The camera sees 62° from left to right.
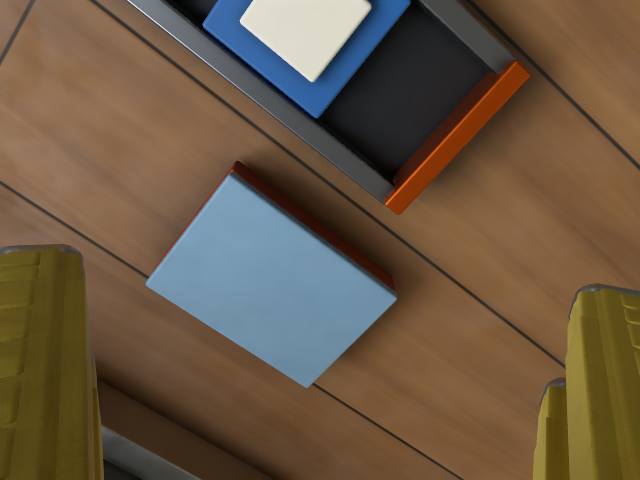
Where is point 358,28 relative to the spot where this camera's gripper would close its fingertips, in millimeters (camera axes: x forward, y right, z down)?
(141, 19, -138)

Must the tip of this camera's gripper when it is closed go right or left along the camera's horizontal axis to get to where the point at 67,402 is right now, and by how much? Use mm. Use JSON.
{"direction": "left", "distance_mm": 41}

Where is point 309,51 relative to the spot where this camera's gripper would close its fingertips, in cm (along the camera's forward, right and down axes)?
(13.9, -0.7, -12.5)

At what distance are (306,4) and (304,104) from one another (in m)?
0.052

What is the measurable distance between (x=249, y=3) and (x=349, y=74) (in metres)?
0.064

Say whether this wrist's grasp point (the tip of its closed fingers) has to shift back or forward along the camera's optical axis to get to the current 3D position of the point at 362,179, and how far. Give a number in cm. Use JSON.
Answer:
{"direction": "forward", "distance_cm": 18.6}

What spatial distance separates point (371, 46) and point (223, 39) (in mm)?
80

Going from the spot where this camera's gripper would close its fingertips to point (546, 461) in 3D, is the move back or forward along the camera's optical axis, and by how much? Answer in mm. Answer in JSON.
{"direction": "back", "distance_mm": 24}

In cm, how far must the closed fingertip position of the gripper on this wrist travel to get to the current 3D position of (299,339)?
23.6

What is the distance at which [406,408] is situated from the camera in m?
0.445

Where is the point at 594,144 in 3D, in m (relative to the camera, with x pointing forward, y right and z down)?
(0.352, 0.181, -0.063)

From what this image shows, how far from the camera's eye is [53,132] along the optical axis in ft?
1.146

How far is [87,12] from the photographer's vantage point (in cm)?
31.9

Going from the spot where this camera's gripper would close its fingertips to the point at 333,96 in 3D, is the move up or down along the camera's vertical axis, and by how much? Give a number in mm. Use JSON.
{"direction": "up", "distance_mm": 106}

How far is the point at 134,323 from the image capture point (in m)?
0.411

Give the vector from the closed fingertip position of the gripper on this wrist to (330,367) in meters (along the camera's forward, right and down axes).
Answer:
(0.283, 0.007, 0.077)

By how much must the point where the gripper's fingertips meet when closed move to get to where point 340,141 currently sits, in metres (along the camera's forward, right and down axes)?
(0.178, 0.011, -0.085)

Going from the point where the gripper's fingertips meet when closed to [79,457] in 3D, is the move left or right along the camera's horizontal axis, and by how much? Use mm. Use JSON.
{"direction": "left", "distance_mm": 35}

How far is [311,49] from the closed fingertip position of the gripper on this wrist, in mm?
188

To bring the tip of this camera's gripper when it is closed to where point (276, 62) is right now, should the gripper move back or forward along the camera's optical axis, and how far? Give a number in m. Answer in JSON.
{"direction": "forward", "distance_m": 0.148}
